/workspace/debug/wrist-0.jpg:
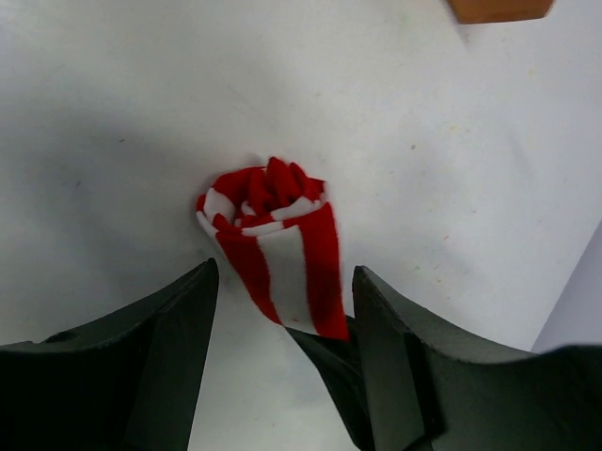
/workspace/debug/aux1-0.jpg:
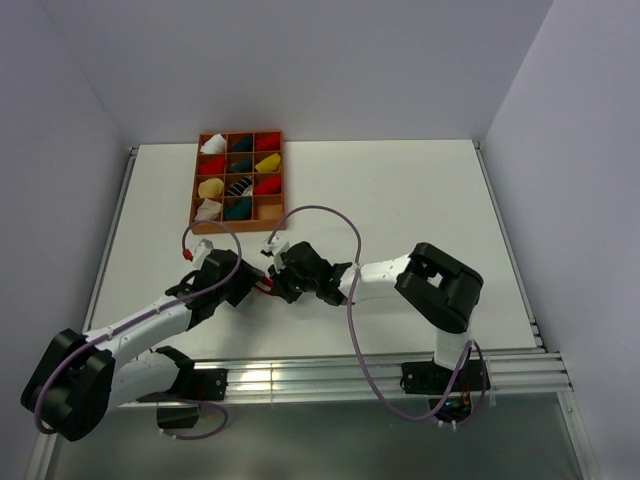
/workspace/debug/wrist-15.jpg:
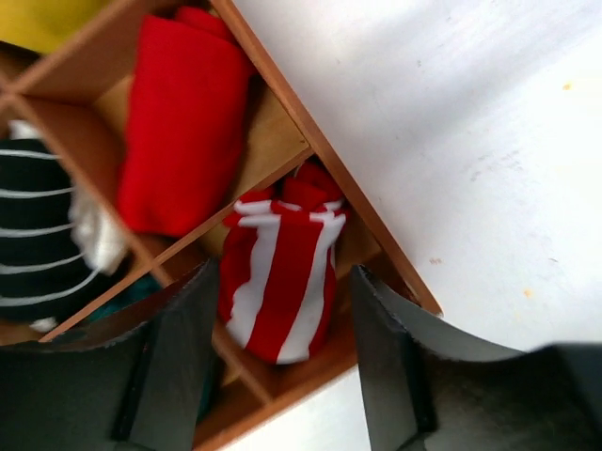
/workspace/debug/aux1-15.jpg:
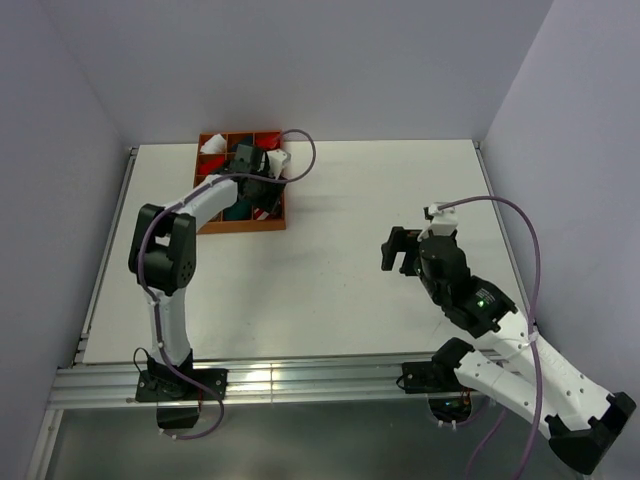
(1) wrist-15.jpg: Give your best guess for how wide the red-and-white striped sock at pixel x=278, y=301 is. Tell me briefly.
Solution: Around 50 mm, I'd say.
